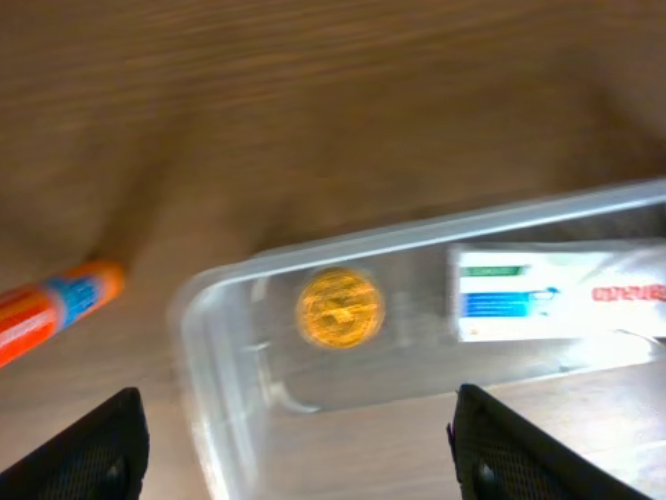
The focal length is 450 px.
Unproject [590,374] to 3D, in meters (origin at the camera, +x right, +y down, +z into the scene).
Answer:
(0.163, 0.079, 0.294)

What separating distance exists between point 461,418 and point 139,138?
24.1 cm

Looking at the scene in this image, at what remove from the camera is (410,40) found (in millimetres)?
259

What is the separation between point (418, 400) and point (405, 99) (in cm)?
18.6

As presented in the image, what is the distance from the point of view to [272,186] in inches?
10.54

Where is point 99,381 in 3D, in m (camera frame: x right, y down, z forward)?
(-0.151, 0.085, 0.281)

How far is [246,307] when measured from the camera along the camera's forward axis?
0.277 meters

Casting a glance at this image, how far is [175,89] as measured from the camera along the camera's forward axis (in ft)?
0.844

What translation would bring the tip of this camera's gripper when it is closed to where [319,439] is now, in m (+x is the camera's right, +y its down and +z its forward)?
(-0.002, 0.089, 0.198)

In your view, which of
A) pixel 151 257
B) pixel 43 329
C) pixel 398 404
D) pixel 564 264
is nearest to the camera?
pixel 43 329

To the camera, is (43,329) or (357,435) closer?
(43,329)

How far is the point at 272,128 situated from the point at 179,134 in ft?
0.181

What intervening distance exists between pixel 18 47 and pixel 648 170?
14.86 inches

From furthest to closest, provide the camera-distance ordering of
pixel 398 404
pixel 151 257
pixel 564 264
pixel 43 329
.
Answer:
pixel 398 404 > pixel 151 257 > pixel 564 264 > pixel 43 329

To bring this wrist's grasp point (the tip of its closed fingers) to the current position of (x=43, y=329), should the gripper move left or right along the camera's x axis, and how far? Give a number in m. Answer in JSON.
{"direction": "left", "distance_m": 0.126}

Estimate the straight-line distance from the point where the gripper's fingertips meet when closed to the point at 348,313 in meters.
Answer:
0.129

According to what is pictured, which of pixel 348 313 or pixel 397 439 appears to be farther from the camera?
pixel 397 439

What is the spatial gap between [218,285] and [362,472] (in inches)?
7.60

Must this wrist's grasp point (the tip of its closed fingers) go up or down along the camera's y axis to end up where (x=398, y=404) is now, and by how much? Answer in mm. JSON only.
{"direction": "down", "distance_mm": 65}

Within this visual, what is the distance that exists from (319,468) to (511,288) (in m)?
0.169

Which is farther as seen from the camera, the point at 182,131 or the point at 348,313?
the point at 182,131

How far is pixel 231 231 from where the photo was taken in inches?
10.65

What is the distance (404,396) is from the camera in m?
0.290

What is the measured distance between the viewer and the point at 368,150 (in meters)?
0.267

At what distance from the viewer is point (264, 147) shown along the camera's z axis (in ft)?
0.867

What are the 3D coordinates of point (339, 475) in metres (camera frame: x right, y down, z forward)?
(0.004, 0.149, 0.297)

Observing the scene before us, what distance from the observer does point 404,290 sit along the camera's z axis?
11.03 inches
